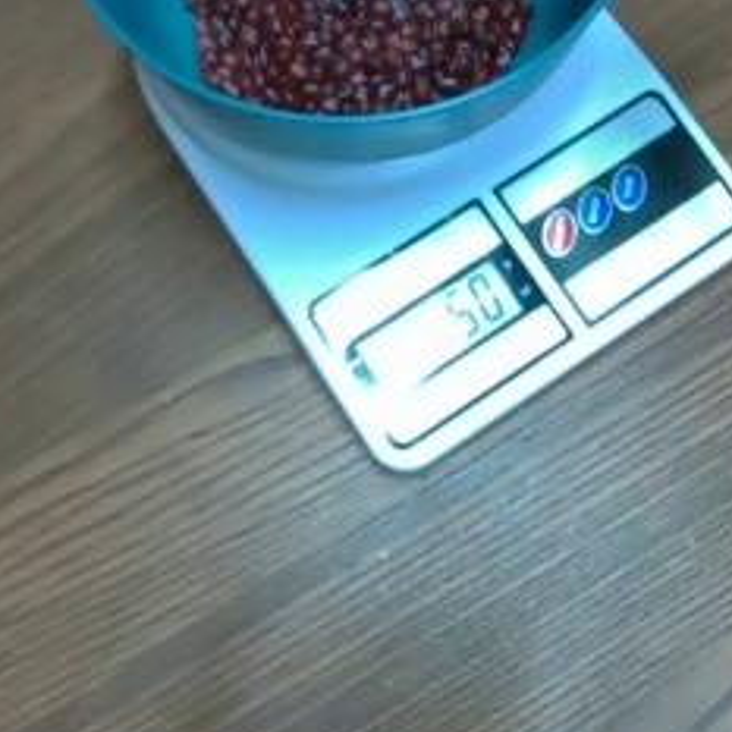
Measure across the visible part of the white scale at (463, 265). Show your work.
Physical span ≈ 14.9 cm
Edge pixels: (264, 278), (630, 39)
Span in the image = sqrt((630 - 264)^2 + (278 - 39)^2) = 437 px
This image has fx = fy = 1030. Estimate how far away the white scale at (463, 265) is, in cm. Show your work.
Depth = focal length * physical span / span in the image = 1030 * 14.9 / 437 = 35.1 cm
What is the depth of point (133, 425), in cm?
33.6
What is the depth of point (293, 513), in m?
0.327
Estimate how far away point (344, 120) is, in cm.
26.0
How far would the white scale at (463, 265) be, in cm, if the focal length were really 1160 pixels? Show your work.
Depth = focal length * physical span / span in the image = 1160 * 14.9 / 437 = 39.6 cm
